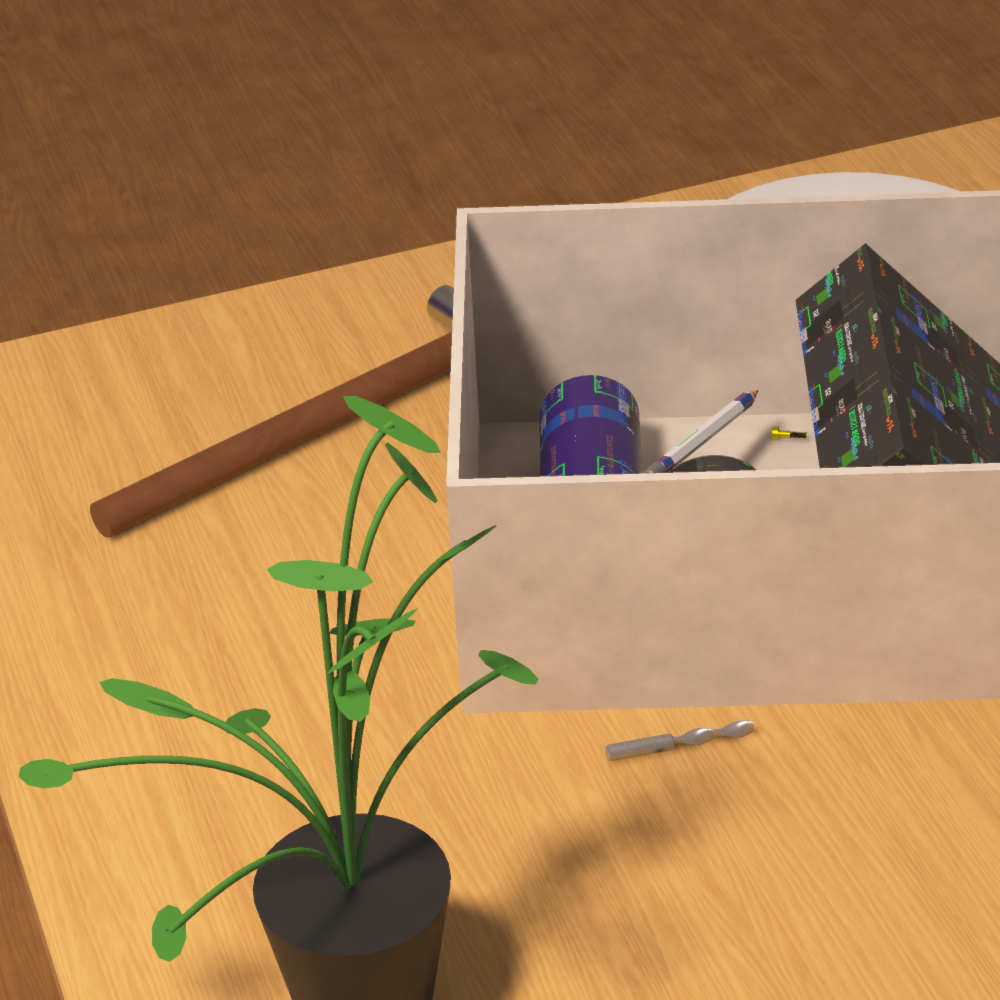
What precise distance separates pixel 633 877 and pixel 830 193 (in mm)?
727

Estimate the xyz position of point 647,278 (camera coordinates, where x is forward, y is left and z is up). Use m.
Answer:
(1.793, -0.097, 0.146)

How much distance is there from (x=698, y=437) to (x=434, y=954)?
0.47 m

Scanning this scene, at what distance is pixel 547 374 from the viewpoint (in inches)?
72.43

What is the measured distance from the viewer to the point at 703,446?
1.83 m

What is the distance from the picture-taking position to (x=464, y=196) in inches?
137.12

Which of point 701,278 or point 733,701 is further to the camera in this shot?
point 701,278

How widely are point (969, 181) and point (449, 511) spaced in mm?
723

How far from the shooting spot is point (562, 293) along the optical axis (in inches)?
70.89

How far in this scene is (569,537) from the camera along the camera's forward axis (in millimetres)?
1552

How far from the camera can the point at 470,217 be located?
1766 millimetres

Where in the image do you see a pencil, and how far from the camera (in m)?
(703, 433), 1.747 m

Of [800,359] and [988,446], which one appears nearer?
[988,446]

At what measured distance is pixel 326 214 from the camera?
3462mm

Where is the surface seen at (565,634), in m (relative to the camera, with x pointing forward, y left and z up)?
(1.595, -0.038, -0.079)

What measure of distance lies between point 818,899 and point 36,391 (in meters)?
0.72

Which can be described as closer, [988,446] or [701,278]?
[988,446]

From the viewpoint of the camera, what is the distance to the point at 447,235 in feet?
11.19
